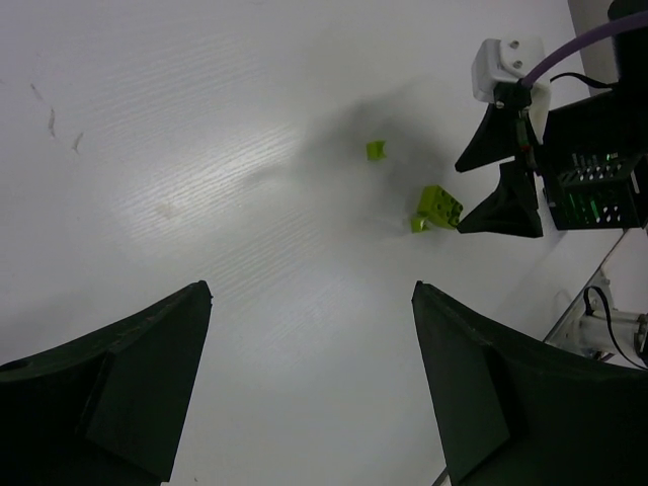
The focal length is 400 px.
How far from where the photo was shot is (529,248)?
0.559 meters

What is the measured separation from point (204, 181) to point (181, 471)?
0.721ft

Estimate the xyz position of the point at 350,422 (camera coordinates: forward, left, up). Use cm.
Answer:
(38.2, -2.2, -17.4)

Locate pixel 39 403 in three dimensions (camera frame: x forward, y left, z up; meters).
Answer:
(0.063, 0.046, -0.026)

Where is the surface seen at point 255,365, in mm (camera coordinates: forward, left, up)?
(329, 60, -101)

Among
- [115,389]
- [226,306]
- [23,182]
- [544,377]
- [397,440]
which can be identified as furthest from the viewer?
[397,440]

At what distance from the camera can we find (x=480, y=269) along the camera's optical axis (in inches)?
19.53

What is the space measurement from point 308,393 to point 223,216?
0.573ft

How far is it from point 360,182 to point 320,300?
122 millimetres

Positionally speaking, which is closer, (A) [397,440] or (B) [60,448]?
(B) [60,448]

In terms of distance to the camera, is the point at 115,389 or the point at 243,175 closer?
the point at 115,389

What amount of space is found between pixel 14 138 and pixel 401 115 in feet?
1.098

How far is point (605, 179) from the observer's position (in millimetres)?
517

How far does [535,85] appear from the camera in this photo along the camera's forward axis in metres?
0.269

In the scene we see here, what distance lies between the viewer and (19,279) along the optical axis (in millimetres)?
243

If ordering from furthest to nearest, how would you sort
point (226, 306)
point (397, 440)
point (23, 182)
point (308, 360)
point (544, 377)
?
point (397, 440), point (308, 360), point (226, 306), point (23, 182), point (544, 377)

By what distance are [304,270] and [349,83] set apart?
0.617ft

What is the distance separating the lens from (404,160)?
42.5cm

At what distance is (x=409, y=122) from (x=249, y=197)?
0.681ft

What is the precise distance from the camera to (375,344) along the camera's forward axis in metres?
0.400

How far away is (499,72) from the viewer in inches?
10.61

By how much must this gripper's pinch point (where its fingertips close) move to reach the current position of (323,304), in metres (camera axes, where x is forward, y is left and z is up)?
(0.217, -0.003, -0.038)

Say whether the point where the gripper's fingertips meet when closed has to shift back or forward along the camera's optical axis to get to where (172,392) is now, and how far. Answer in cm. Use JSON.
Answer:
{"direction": "back", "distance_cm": 3.4}

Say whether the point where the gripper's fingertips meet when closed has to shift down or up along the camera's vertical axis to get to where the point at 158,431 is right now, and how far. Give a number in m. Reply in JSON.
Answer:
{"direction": "down", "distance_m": 0.032}

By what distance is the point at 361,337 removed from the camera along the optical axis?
15.37 inches

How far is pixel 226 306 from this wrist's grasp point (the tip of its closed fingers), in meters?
0.185
